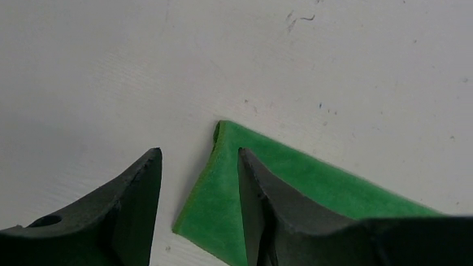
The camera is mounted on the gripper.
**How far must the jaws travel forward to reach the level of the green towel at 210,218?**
About 30 millimetres

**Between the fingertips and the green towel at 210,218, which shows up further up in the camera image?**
The fingertips

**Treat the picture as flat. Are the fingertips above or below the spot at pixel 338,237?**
Above

